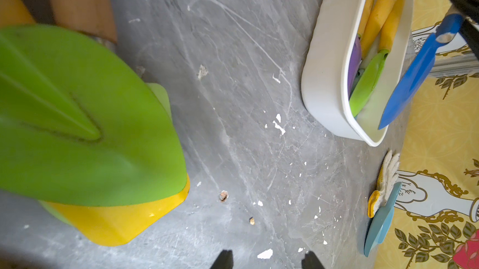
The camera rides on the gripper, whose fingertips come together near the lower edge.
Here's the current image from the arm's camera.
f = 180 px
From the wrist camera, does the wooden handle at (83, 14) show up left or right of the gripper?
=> left
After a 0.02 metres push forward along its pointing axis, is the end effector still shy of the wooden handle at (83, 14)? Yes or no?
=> yes
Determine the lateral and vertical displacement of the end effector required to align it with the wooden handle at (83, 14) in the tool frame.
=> 0.083 metres to the left, 0.105 metres up
